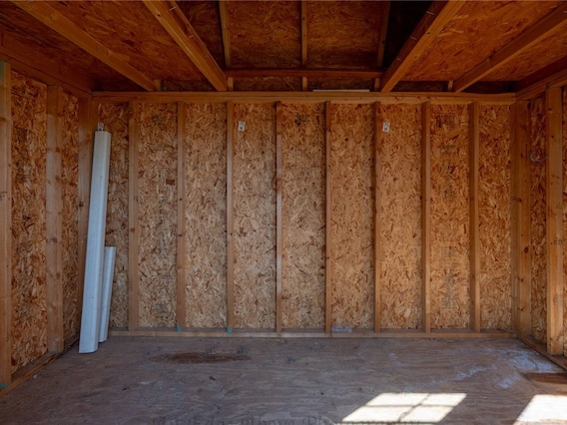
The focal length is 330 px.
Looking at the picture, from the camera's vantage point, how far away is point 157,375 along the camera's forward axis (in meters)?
3.04

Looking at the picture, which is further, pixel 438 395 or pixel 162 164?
pixel 162 164

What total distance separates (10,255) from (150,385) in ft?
5.46

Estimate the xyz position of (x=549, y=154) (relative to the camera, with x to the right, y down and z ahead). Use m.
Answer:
(2.84, -0.62, 3.47)

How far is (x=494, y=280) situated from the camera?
400cm

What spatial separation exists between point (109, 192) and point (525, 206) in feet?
16.6

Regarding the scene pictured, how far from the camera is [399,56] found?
318cm

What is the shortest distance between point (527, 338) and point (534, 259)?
0.92 meters

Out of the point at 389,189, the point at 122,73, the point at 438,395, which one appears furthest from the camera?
the point at 389,189

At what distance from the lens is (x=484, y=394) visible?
2.72 meters

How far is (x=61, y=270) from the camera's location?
3510 mm

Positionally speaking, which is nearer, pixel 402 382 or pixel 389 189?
pixel 402 382

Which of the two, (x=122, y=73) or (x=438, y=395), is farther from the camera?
(x=122, y=73)

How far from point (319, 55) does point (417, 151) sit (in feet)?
5.52

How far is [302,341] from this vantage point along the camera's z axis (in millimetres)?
3799

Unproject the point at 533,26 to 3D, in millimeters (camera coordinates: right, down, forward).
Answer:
(2033, -1514, 2641)

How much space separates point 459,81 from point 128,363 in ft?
15.6

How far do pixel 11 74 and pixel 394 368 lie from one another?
4537 millimetres

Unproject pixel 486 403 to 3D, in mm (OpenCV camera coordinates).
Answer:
(1620, 1524, 2595)

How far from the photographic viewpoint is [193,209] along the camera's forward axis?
4.03 m

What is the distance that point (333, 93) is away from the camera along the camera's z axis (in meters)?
3.94

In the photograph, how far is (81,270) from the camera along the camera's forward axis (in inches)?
153

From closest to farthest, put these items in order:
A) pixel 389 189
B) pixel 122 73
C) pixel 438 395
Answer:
pixel 438 395, pixel 122 73, pixel 389 189
